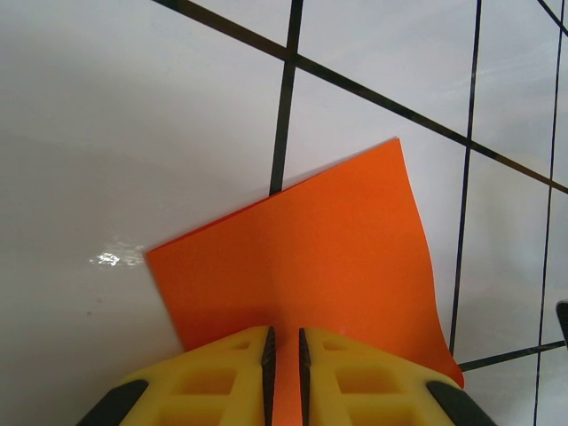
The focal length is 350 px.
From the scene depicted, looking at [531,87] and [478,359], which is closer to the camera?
[478,359]

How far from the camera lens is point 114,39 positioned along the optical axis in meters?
0.073

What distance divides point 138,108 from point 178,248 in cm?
3.2

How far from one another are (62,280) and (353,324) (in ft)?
0.278

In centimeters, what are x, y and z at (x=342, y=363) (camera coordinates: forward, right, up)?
(7.1, 1.2, -3.0)

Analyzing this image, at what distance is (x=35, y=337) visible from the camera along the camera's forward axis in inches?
2.60

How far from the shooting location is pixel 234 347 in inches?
3.12

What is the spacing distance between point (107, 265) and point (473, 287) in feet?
0.504

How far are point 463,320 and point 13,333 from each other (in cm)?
16.2

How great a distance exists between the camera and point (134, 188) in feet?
0.249

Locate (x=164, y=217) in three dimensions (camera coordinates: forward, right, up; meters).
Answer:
(0.080, -0.027, -0.001)

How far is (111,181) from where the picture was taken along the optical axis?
73 mm

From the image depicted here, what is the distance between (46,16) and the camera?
0.218 ft

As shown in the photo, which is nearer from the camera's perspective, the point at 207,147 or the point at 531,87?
the point at 207,147

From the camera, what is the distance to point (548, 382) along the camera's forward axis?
21.5cm

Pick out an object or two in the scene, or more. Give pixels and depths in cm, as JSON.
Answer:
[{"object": "paper", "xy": [311, 248], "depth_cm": 10.4}]

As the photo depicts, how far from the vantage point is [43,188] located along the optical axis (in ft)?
0.218

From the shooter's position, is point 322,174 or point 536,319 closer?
point 322,174
